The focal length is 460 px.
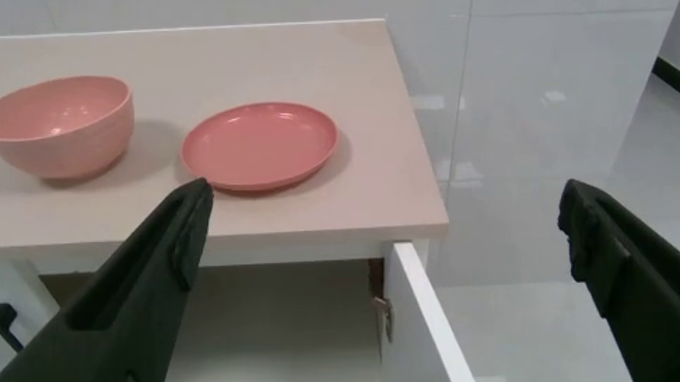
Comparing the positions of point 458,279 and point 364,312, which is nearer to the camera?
point 364,312

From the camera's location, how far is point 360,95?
0.583 meters

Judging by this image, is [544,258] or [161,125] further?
[544,258]

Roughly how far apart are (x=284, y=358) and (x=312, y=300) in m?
0.109

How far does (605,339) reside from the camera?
3.518 ft

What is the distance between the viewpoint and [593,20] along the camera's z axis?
875mm

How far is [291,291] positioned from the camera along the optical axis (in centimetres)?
77.9

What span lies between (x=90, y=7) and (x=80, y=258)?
2.137ft

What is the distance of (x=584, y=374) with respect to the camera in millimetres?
1016

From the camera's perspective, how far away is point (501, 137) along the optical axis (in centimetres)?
104.2

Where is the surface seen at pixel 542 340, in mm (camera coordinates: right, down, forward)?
(494, 367, 1082)

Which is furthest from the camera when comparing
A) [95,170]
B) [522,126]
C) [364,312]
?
[522,126]

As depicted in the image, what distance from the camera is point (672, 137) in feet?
5.341

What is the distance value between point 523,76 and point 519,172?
0.823 feet

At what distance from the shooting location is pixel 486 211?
46.08 inches

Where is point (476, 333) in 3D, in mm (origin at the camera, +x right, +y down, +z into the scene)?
(339, 356, 1109)

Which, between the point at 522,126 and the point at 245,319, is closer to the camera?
the point at 245,319

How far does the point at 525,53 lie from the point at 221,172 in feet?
2.365

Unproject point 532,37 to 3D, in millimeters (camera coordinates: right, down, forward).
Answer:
(382, -305, 898)

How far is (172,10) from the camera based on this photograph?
87.6 cm

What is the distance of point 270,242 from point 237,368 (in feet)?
1.222

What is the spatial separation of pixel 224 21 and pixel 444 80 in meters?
0.452

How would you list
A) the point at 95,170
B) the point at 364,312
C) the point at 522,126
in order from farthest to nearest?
the point at 522,126 > the point at 364,312 > the point at 95,170
